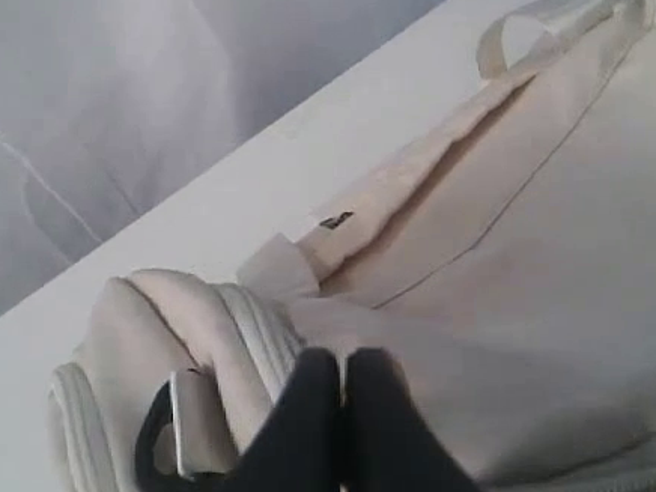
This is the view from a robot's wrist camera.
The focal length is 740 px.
Point column 258, row 211 sits 24.9 in from the camera.
The real-world distance between point column 188, row 128 and point column 258, row 211 is approximately 4.5 in.
Comparing point column 244, row 116 and point column 205, row 410, the smaller distance from the camera belongs to point column 205, row 410.
From the look of it, point column 438, row 39 is 29.3 in from the camera.
